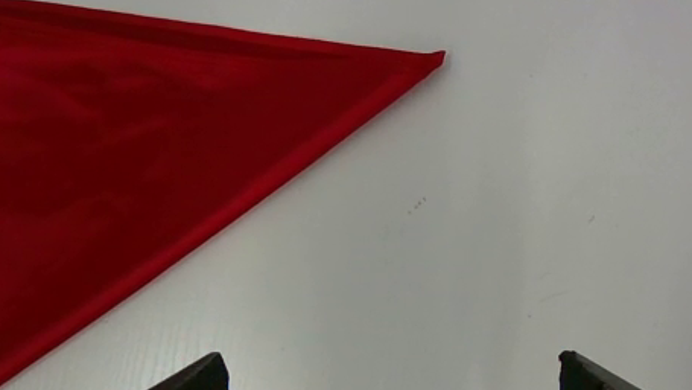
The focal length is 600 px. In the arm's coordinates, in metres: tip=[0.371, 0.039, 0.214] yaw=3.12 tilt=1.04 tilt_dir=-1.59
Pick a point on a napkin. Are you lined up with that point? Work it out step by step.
Napkin: at (66, 166)
Going straight down, the gripper lands at: (395, 371)
Offset right in the picture ≈ -0.205 m
Offset up in the picture ≈ 0.127 m
Picture right, in the arm's axes = (cos(yaw), sin(yaw)) = (cos(3.12), sin(3.12)) = (-1.000, 0.022)
Picture up, in the arm's axes = (-sin(yaw), cos(yaw)) = (-0.022, -1.000)
Move = offset right · picture right + offset up · picture up = -0.205 · (-1.000, 0.022) + 0.127 · (-0.022, -1.000) = (0.202, -0.132) m
New position = tip + move = (0.371, 0.039) + (0.202, -0.132) = (0.573, -0.093) m
Length of the move = √(0.202² + (-0.132)²) = 0.241 m
Lined up (within 0.02 m)? 0.241 ≥ 0.02, so no
